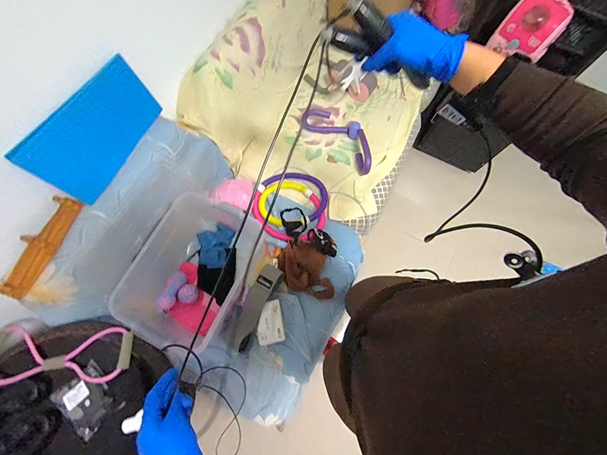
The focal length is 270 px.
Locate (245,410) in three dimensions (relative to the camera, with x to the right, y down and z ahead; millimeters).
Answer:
(-189, 593, 879)

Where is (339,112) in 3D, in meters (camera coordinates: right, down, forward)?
(0.174, -0.562, 1.328)

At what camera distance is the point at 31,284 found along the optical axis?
0.723 meters

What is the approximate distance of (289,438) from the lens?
0.876 meters

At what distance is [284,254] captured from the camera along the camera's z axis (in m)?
1.029

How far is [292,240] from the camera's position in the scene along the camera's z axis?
1.040 m

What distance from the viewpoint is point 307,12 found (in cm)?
125.7

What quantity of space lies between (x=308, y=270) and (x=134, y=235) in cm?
61.5

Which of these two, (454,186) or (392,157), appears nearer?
(392,157)

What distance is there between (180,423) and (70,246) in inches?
26.22

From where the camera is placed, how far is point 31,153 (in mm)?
686

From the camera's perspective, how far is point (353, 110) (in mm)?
1323

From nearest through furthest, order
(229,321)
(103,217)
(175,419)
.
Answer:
(175,419) → (103,217) → (229,321)

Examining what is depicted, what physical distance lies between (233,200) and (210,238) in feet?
0.608

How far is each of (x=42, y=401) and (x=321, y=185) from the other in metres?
1.080

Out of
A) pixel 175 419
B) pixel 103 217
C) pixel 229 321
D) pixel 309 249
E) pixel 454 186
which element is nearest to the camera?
pixel 175 419

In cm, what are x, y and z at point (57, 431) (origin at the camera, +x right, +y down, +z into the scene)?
(-60.9, 50.5, 67.2)

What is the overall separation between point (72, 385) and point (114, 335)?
5.55 inches

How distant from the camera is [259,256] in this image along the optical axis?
3.486 feet

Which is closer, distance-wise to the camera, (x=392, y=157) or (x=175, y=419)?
(x=175, y=419)

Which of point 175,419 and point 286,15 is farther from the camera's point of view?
point 286,15

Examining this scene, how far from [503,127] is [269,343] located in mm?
864

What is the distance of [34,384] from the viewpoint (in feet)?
2.337
